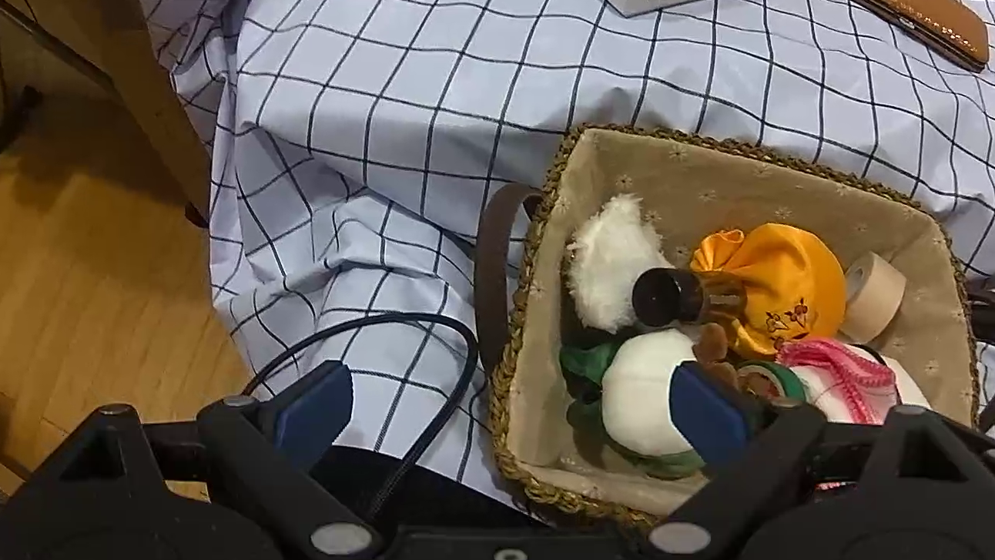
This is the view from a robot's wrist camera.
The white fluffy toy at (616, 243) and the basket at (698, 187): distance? Close to 6.7 cm.
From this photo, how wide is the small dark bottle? 2.3 cm or so.
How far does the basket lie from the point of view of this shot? It's about 29.2 cm away.
